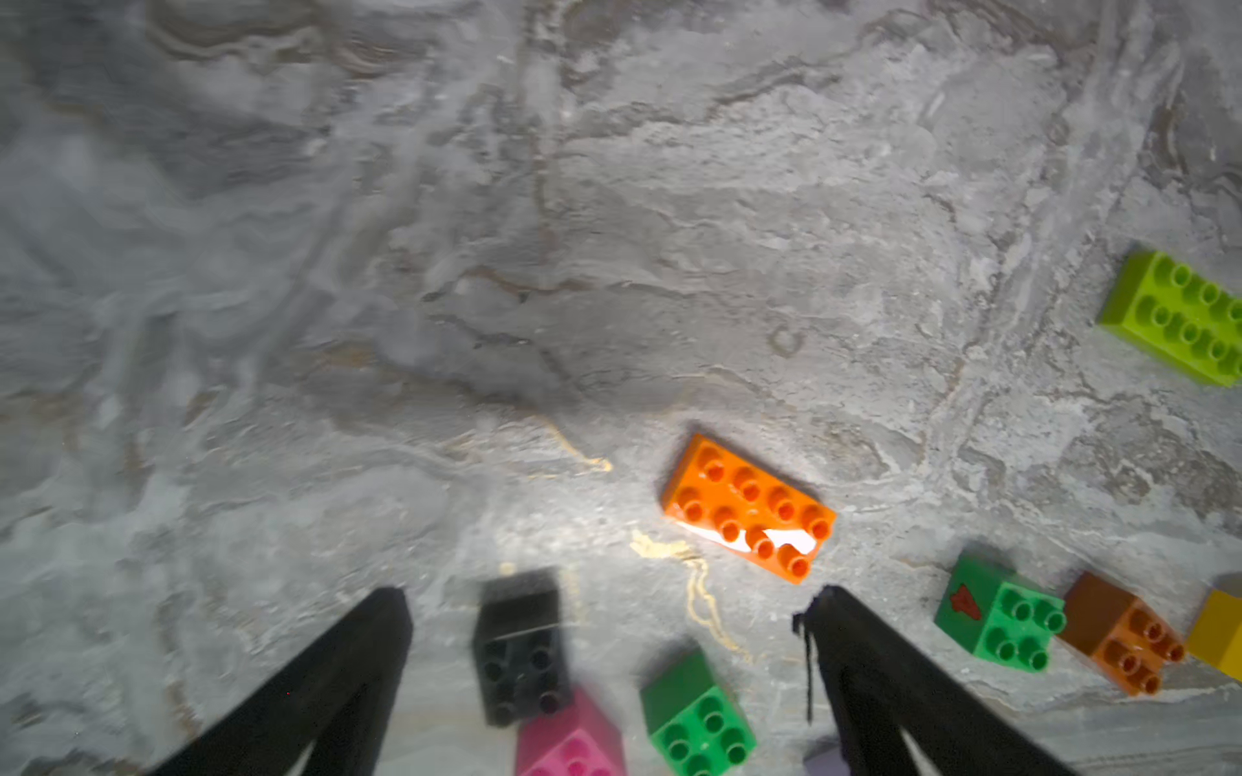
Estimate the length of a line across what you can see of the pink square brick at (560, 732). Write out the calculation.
Real size ~ 4.0 cm
Edge pixels: (519, 732), (618, 732)
Size in the image = 618 - 519 = 99 px
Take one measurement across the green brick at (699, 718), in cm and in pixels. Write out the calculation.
Real size ~ 3.3 cm
Edge pixels: (655, 746), (729, 699)
Size in the image = sqrt((729 - 655)**2 + (746 - 699)**2) = 88 px
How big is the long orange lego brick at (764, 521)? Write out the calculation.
Real size ~ 6.6 cm
Edge pixels: (676, 471), (817, 552)
Size in the image = sqrt((817 - 676)**2 + (552 - 471)**2) = 163 px
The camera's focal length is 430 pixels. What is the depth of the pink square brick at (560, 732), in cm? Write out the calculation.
Depth = focal length * real size / size in the image = 430 * 4.0 / 99 = 17.4 cm
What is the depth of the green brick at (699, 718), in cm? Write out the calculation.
Depth = focal length * real size / size in the image = 430 * 3.3 / 88 = 16.1 cm
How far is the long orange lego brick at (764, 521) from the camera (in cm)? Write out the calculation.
Depth = focal length * real size / size in the image = 430 * 6.6 / 163 = 17.4 cm
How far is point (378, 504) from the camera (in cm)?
16.2
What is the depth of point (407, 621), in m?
0.098
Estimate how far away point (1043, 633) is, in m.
0.178
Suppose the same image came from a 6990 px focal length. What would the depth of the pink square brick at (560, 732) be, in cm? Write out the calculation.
Depth = focal length * real size / size in the image = 6990 * 4.0 / 99 = 282.4 cm
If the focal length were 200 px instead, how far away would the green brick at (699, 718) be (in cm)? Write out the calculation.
Depth = focal length * real size / size in the image = 200 * 3.3 / 88 = 7.5 cm
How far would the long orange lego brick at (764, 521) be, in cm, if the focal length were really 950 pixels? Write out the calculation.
Depth = focal length * real size / size in the image = 950 * 6.6 / 163 = 38.5 cm
